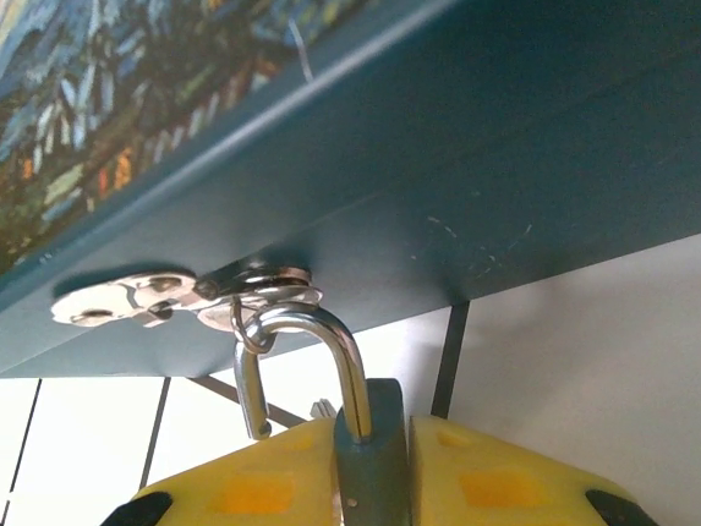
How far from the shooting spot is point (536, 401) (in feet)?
0.289

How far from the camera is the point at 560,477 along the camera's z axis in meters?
0.065

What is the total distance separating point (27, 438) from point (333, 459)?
0.208m

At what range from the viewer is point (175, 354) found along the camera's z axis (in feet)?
0.372

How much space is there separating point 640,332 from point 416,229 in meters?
0.048

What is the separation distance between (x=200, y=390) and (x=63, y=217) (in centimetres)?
11.1

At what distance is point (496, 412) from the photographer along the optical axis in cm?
9.2

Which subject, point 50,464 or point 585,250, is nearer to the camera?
point 585,250

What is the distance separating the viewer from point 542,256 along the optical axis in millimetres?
78

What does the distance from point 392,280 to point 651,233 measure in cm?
4.2

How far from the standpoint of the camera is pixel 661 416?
76 mm

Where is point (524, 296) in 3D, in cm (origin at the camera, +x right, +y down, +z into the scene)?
(3.4, 0.7, 9.3)

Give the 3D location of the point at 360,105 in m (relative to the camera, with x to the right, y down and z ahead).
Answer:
(0.001, -0.011, 0.035)

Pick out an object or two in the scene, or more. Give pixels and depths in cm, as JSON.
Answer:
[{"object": "padlock", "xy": [370, 487], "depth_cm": 7.7}, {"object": "shackle", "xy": [329, 333], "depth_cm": 7.1}]

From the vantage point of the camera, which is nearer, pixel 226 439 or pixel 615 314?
pixel 615 314

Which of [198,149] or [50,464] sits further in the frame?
[50,464]

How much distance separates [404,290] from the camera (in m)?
0.086

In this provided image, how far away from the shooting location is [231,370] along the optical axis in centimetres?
14.3
